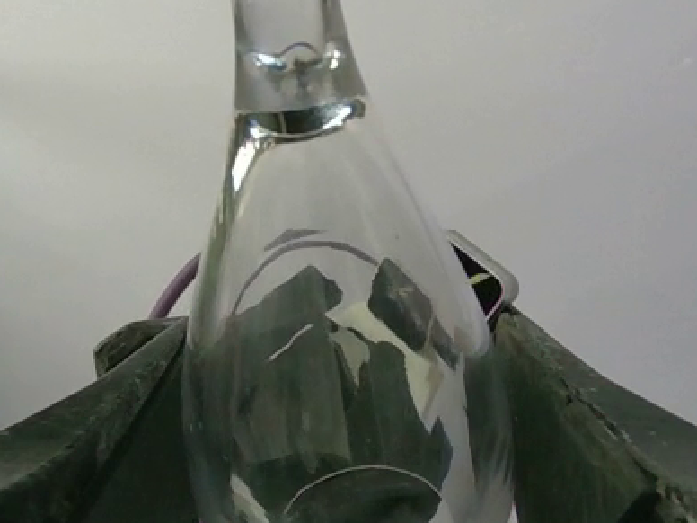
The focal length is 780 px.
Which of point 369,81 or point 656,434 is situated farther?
point 369,81

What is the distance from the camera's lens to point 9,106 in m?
0.787

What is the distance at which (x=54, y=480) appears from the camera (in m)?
0.077

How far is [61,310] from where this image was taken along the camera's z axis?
779 millimetres

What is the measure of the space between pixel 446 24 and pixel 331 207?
2.338 feet

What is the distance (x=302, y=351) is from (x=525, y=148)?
692 millimetres

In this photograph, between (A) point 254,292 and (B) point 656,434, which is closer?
(B) point 656,434

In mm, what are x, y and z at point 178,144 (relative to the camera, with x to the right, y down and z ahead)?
(-170, -118, 780)

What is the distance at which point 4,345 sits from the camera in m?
0.781

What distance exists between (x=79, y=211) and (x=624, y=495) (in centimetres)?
76.8

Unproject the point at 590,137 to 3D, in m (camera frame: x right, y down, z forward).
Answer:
(0.239, -0.123, 0.764)

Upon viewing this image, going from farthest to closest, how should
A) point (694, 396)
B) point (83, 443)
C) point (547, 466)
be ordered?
point (694, 396) > point (547, 466) > point (83, 443)

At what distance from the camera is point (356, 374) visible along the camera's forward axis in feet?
0.368

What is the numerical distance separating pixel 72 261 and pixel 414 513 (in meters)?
0.724

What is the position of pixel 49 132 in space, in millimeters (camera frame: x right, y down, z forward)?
(-303, -131, 785)

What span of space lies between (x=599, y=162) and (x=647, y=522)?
736 mm

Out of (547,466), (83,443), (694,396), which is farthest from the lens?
(694,396)

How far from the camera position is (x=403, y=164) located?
2.535 feet

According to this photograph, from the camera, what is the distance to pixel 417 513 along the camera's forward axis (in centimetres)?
11.6

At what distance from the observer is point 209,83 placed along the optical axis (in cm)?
78.0

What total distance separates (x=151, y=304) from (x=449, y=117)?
0.350 m

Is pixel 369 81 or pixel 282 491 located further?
pixel 369 81

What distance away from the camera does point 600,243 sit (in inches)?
29.99
